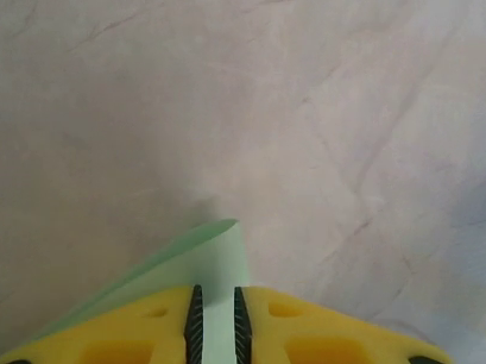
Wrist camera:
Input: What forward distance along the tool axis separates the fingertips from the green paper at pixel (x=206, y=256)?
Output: 7 mm
